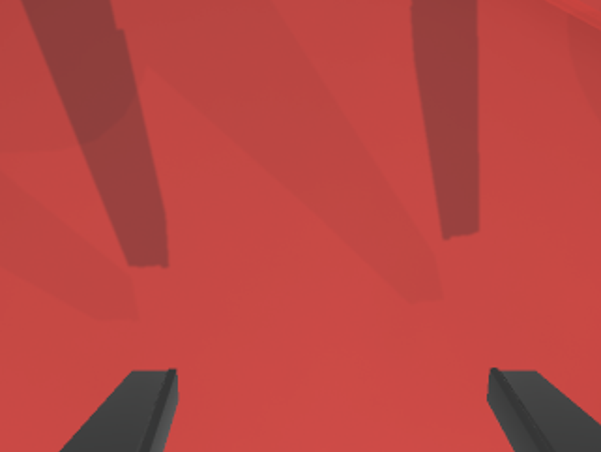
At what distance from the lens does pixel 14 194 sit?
0.159 m

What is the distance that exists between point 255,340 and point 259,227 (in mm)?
29

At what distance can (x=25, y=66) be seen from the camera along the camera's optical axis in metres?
0.162

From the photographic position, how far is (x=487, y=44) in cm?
17.1

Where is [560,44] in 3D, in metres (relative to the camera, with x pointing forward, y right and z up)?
(0.173, 0.071, 0.050)

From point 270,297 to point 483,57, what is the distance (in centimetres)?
8.6

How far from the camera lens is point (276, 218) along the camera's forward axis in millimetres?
163

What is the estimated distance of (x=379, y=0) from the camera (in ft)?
0.557

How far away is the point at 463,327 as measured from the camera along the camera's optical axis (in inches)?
6.49

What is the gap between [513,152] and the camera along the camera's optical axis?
0.556ft

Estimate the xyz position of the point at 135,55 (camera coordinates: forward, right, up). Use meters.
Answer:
(0.164, -0.043, 0.045)

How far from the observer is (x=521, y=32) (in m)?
0.172
